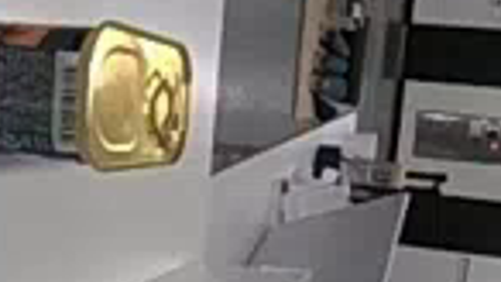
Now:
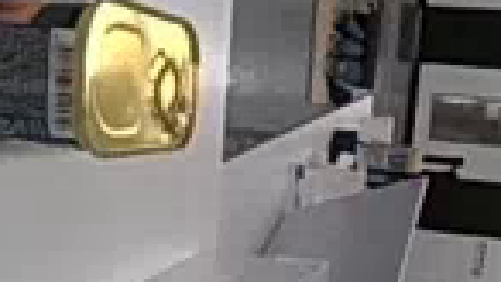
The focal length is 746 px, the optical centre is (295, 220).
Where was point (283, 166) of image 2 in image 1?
[268, 181]
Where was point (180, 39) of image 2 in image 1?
[174, 61]
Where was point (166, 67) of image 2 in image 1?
[161, 86]
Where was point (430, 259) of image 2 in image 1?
[413, 275]
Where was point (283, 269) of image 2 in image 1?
[267, 279]
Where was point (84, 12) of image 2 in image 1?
[87, 36]
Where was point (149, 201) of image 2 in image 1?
[140, 212]
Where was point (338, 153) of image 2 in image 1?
[322, 168]
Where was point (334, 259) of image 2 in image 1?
[317, 272]
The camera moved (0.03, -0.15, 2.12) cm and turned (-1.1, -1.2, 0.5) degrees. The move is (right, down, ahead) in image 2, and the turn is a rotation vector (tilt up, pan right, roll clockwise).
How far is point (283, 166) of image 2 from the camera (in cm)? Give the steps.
Same point in image 1: (268, 181)
Lens distortion: small
Without the rotation = (268, 181) rotated by (1.1, 1.2, -0.5) degrees = (283, 167)
Shift in y = 167 - 166 = 1 px, too small to triangulate
Estimated depth ≈ 118.2 cm
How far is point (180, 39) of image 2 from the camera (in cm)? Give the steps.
Same point in image 1: (174, 61)
Lens distortion: small
Without the rotation = (174, 61) rotated by (1.1, 1.2, -0.5) degrees = (188, 47)
Shift in x = 188 - 180 = 8 px, too small to triangulate
Estimated depth ≈ 32.2 cm
